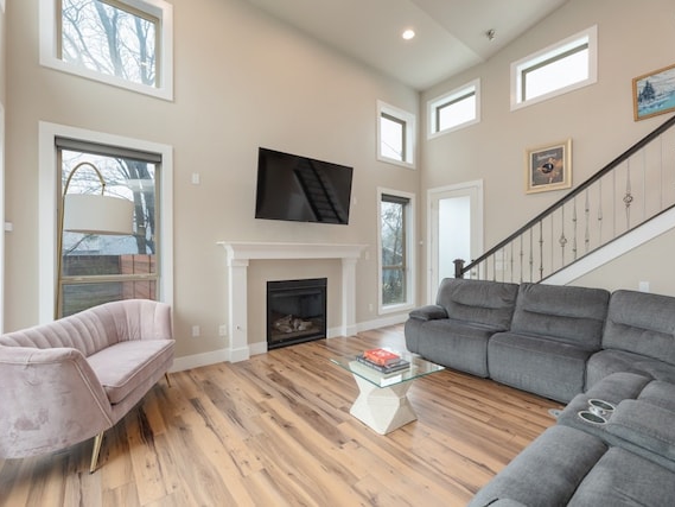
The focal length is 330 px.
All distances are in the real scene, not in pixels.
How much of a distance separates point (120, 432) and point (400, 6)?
519 cm

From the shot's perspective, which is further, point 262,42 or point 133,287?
point 262,42

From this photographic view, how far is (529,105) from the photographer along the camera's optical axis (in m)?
4.58

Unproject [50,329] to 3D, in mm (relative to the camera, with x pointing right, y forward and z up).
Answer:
(-1967, 2240, -519)

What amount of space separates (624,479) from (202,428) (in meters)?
2.30

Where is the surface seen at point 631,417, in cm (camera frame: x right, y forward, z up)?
(125, 139, -69)

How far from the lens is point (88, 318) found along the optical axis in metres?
2.59

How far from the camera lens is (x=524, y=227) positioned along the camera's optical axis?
4.00 meters

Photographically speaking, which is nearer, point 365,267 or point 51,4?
point 51,4

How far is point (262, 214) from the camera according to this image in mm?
3920

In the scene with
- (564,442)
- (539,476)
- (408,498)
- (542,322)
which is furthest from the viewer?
(542,322)

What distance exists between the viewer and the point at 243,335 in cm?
376

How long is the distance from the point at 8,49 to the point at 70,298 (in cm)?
210

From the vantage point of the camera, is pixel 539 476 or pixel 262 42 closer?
pixel 539 476

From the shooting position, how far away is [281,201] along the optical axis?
4.05 m

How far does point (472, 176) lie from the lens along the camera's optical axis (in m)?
5.24

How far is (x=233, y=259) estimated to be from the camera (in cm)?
368

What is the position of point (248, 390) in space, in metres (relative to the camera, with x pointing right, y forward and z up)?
(-0.80, 2.93, -1.22)

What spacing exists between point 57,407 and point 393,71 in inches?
227

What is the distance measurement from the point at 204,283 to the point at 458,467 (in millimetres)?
2904

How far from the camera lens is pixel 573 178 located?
4.20 meters

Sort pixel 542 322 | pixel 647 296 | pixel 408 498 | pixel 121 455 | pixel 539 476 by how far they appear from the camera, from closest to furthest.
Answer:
1. pixel 539 476
2. pixel 408 498
3. pixel 121 455
4. pixel 647 296
5. pixel 542 322

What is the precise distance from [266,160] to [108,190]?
5.30 feet
